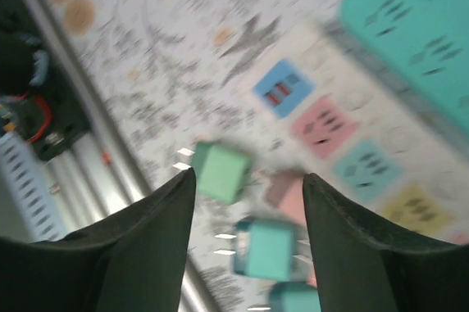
The breadth of the teal plug at [222, 168] is about 47 millimeters.
The photo places the teal plug at [222, 168] at a depth of 257 millimeters.
